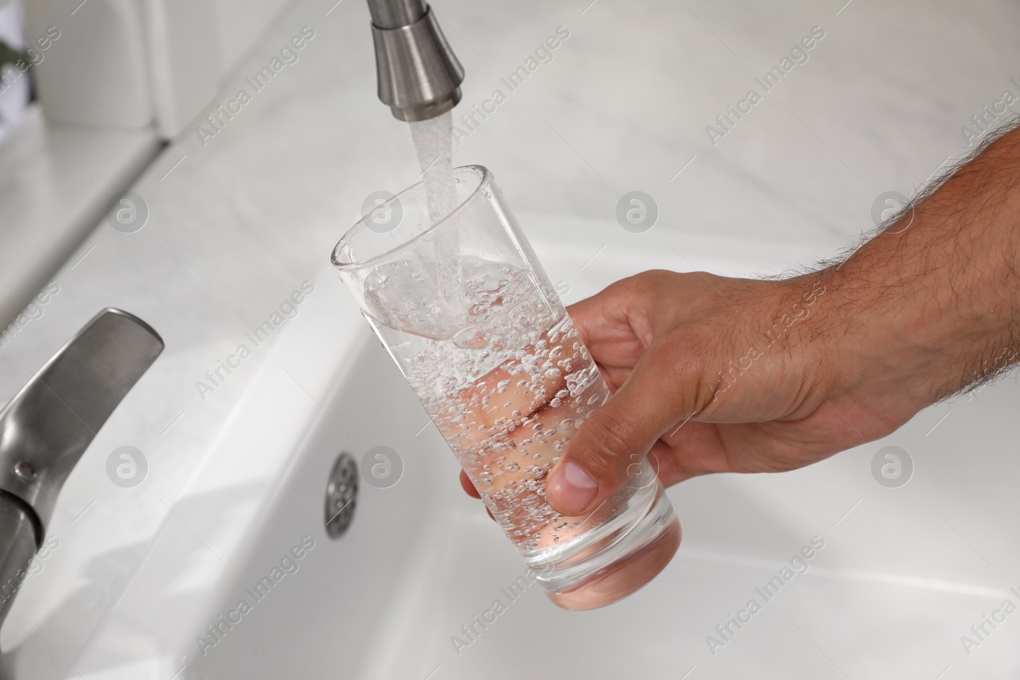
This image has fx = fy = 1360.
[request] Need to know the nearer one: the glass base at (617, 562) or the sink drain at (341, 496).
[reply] glass base
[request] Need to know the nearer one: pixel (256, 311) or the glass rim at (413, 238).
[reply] glass rim at (413, 238)
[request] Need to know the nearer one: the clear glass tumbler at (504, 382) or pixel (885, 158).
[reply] clear glass tumbler at (504, 382)
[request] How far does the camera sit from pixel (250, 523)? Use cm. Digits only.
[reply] 50.5
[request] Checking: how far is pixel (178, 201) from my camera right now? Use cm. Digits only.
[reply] 73.1
